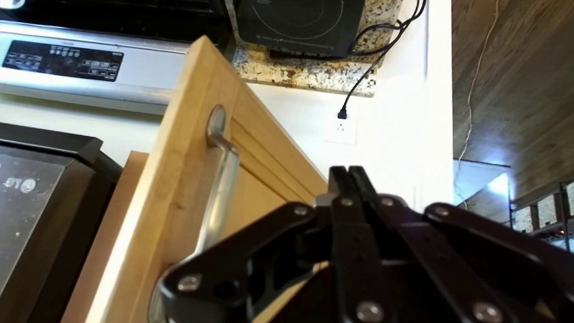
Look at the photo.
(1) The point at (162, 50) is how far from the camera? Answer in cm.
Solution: 81.5 cm
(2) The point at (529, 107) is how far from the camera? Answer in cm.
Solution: 242.3 cm
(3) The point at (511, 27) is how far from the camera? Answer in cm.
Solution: 182.1 cm
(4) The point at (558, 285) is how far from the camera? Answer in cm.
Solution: 9.0 cm
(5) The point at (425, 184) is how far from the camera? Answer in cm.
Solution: 79.4 cm
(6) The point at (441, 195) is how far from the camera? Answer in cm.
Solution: 78.2 cm
